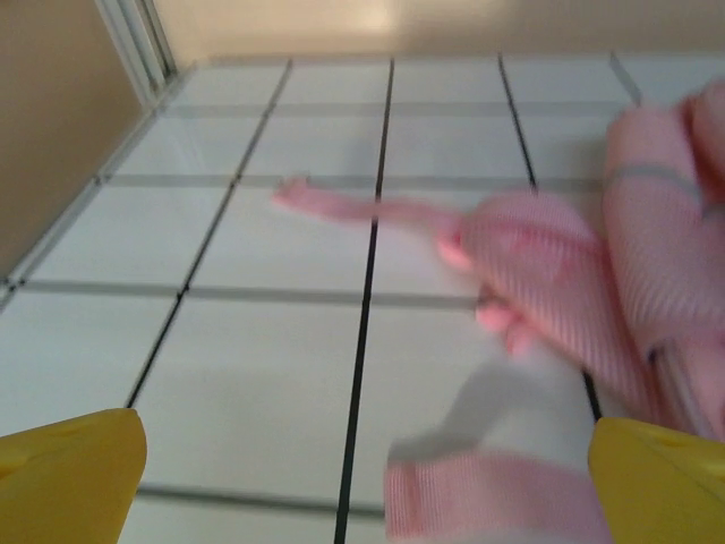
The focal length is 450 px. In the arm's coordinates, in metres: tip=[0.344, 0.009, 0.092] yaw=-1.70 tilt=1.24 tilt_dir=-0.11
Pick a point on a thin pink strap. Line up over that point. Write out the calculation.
Thin pink strap: at (339, 204)
Going straight down, the gripper lands: below the image
Gap right in the image: about -0.020 m
Gap up in the image: about 0.189 m
Image right, in the arm's axes = (cos(yaw), sin(yaw)) = (cos(-1.70), sin(-1.70)) = (-0.129, -0.992)
Image up, in the arm's axes = (-sin(yaw), cos(yaw)) = (0.992, -0.129)
Move = gap right * image right + gap up * image up = -0.020 * (-0.129, -0.992) + 0.189 * (0.992, -0.129) = (0.190, -0.005) m
Target = tip + move = (0.344, 0.009) + (0.190, -0.005) = (0.534, 0.004) m
Length of the move = sqrt(0.190^2 + (-0.005)^2) = 0.190 m
Lined up before moving (within 0.02 m)? 0.190 >= 0.02, so no
